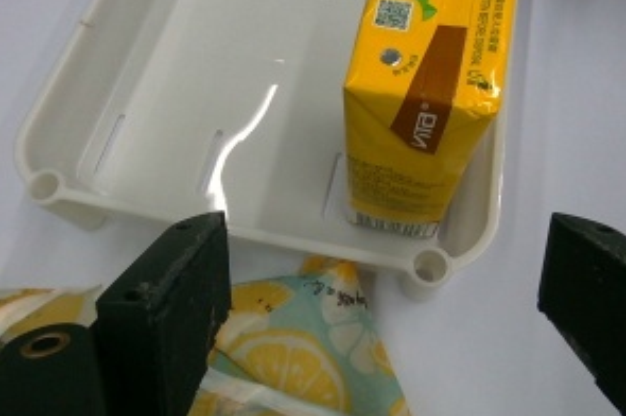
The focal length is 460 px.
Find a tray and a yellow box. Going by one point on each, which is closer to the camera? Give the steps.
Tray: at (181, 126), depth ≈ 24.5 cm
Yellow box: at (425, 79), depth ≈ 11.7 cm
Compare the depths: 11.7 < 24.5
Closer to the camera: yellow box
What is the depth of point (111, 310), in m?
0.065
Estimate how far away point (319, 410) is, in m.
0.151
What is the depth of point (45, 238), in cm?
22.6
